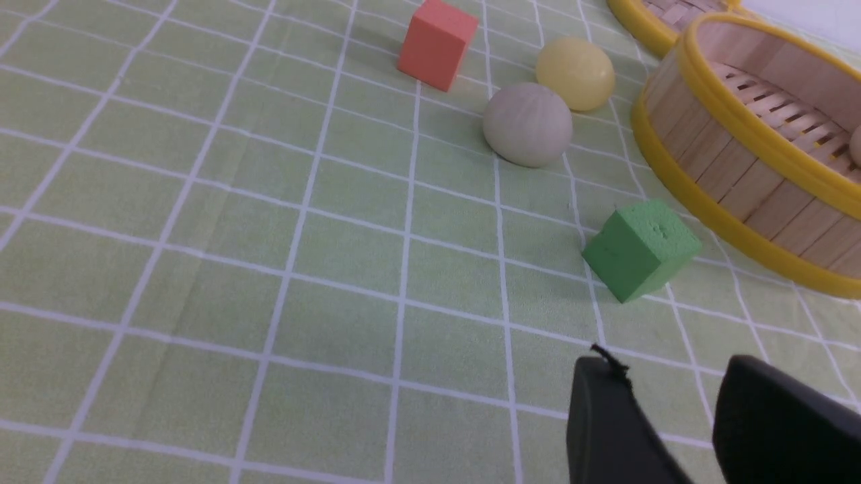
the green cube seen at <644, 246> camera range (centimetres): 28.0
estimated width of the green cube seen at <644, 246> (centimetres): 4.8
